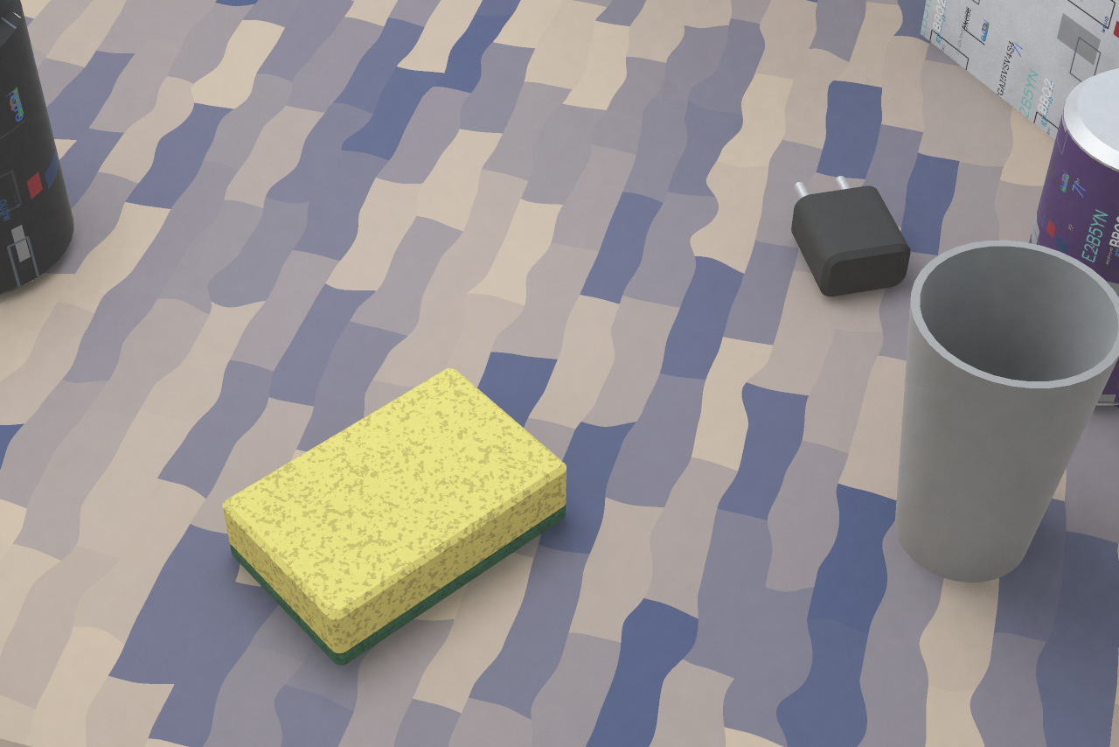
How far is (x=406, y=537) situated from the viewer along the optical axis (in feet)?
2.079

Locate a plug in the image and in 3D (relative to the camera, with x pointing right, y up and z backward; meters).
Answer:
(849, 239), at (0.120, 0.056, -0.752)

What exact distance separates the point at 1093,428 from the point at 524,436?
227 millimetres

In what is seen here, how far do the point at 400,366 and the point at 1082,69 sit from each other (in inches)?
13.05

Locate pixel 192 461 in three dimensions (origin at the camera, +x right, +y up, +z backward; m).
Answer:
(-0.141, -0.034, -0.697)

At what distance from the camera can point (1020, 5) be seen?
82.4cm

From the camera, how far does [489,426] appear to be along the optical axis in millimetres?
671

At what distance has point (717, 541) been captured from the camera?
2.202ft

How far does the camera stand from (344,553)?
0.629 meters

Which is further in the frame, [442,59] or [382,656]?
[442,59]

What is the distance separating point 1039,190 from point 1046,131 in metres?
0.042

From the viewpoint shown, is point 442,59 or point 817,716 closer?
point 817,716

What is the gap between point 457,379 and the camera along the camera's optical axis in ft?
2.257

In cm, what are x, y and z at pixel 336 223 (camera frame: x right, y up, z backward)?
(-9.8, 6.6, -79.4)

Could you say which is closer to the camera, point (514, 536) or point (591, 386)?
point (514, 536)

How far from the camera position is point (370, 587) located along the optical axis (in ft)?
2.029

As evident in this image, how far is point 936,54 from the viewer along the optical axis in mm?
885

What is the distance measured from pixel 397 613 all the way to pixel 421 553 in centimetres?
2.4
